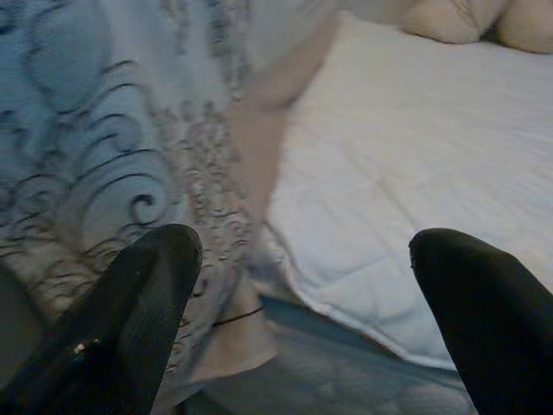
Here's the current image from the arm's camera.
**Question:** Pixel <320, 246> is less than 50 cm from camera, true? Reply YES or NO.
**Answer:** YES.

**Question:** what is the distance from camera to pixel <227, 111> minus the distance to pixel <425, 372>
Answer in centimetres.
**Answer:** Approximately 6.0 cm.

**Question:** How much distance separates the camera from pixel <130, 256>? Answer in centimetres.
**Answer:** Maybe 7.7 cm.

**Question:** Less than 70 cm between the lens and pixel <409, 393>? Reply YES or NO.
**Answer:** YES.

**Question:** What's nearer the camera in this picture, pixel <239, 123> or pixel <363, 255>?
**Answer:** Closer: pixel <363, 255>

